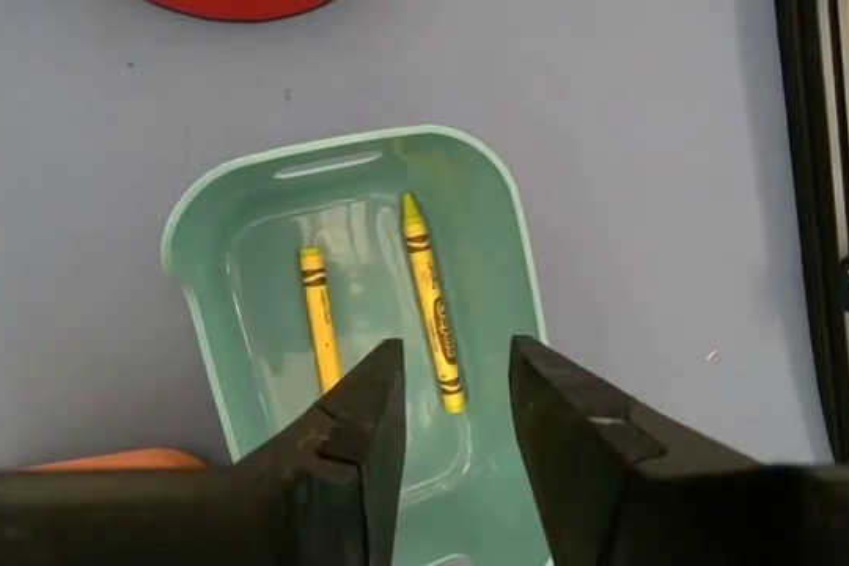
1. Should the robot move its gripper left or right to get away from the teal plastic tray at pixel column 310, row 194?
right
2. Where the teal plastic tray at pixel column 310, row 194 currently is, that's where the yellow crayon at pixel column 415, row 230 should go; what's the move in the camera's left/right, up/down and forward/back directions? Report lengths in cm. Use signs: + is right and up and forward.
(-3.9, 1.2, -0.9)
